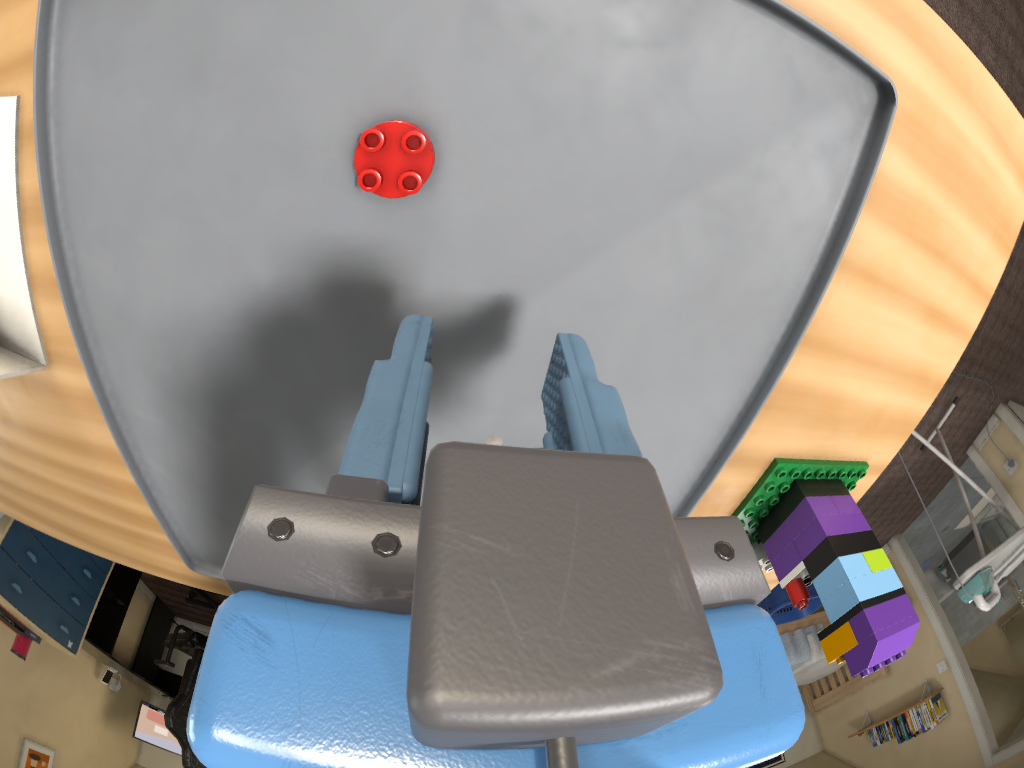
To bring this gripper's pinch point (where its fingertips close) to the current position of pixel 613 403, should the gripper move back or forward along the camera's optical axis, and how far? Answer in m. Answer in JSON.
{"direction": "back", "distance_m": 0.035}

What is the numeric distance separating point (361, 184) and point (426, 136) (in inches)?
1.22

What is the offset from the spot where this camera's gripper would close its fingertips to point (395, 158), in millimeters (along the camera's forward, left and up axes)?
(-6, 37, 77)

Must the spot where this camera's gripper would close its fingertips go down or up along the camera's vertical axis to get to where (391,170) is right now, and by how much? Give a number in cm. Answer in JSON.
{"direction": "up", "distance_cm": 7.3}

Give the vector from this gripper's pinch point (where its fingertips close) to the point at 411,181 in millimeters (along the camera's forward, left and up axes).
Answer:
(-1, 31, 69)

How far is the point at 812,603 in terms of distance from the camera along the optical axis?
7.755 feet

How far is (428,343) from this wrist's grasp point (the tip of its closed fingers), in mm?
29

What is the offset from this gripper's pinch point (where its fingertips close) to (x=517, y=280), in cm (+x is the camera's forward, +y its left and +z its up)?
(3.6, -1.0, 3.6)

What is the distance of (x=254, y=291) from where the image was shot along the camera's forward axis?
0.609 feet

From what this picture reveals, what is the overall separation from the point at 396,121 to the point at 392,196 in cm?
3.0

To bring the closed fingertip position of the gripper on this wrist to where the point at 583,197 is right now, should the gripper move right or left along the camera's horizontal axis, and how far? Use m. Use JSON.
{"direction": "right", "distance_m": 0.037}

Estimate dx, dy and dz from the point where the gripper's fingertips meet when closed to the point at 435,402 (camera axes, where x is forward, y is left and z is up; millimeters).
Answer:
(75, 33, -19)

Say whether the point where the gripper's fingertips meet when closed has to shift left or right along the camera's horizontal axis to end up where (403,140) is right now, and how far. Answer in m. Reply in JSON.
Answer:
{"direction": "left", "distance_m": 0.032}

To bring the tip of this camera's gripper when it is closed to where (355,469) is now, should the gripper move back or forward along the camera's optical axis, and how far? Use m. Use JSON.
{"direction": "back", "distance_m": 0.070}

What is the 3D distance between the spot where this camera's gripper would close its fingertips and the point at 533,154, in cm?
8.3

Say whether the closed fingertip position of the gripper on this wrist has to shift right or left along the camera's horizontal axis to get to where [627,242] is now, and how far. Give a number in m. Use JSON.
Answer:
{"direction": "right", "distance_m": 0.058}

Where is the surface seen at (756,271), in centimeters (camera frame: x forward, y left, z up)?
(19.4, -12.2, 5.6)

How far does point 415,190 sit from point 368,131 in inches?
1.18

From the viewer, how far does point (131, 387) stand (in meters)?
0.212

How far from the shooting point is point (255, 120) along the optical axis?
13.9 centimetres
